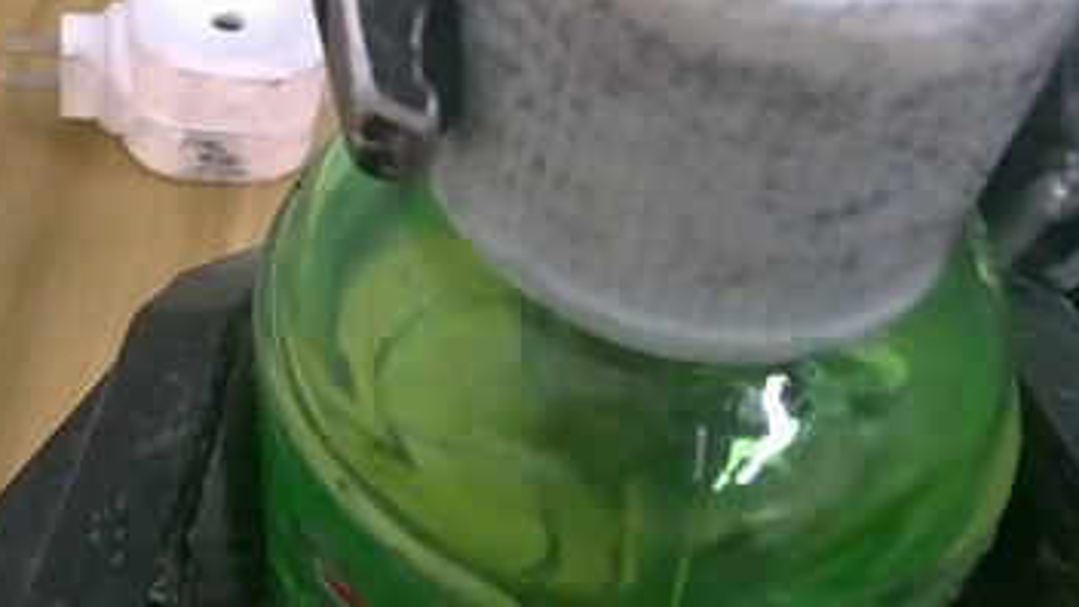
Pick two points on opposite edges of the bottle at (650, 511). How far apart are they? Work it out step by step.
True size ≈ 3.8 cm
Opposite edges: (264, 461), (979, 554)
Size in the image = √((979 - 264)² + (554 - 461)²) = 721 px
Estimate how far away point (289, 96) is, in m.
0.337
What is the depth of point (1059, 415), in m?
0.066
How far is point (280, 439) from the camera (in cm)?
6.5
